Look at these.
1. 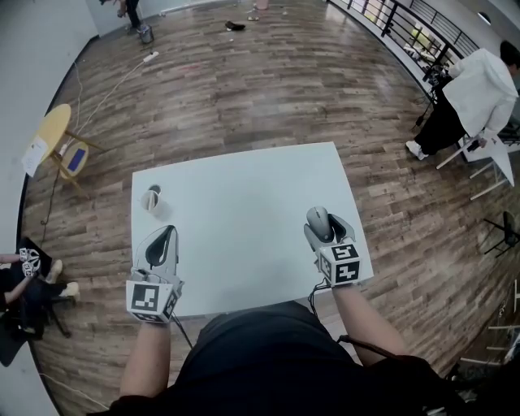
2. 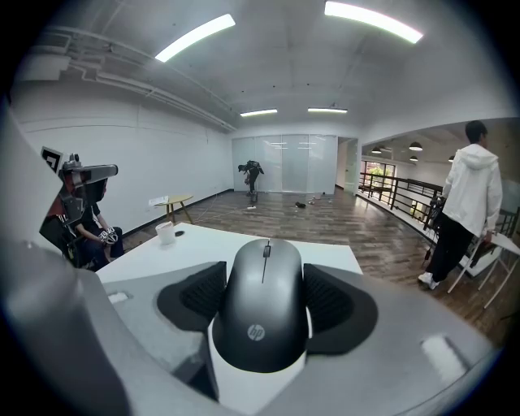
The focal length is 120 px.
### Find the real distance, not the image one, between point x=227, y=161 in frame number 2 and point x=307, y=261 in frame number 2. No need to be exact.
I get 4.8 m.

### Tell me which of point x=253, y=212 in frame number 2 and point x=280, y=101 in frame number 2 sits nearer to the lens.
Point x=253, y=212 in frame number 2 is the nearer one.

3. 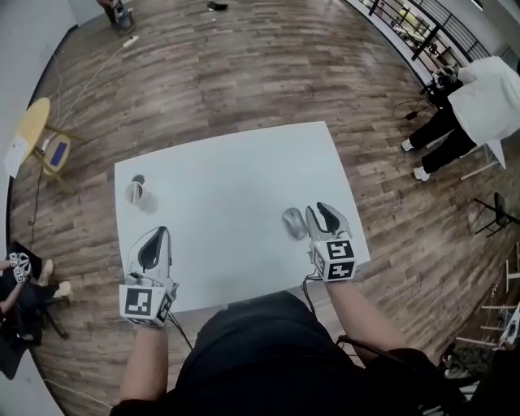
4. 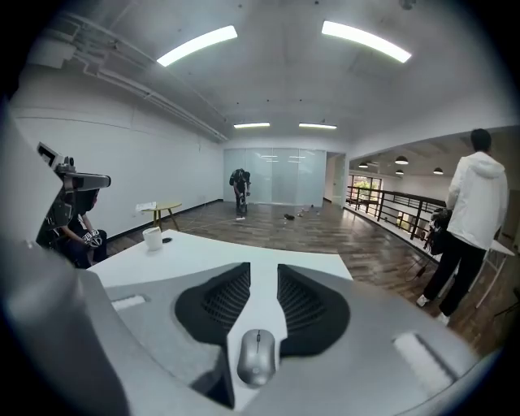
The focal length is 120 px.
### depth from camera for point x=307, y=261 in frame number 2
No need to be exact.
About 0.4 m from the camera.

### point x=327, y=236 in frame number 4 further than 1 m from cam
Yes

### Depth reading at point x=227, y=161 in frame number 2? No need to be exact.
Somewhere near 4.5 m.

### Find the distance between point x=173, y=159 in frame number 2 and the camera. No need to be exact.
2.4 m.

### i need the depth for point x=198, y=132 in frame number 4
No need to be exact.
Around 3.2 m.

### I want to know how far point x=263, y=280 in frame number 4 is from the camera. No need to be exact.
0.3 m, roughly.

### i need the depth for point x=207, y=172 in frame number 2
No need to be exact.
That's 3.5 m.

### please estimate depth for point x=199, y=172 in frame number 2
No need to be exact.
3.3 m, roughly.

